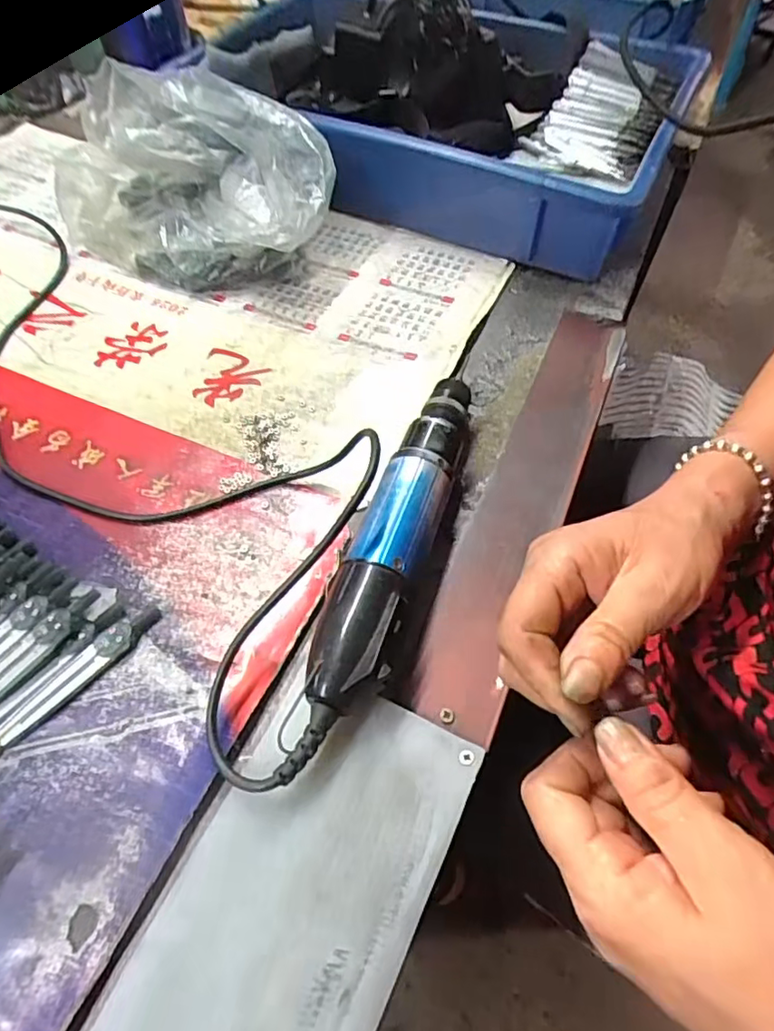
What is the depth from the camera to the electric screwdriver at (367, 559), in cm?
30.8
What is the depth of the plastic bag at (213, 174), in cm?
46.7
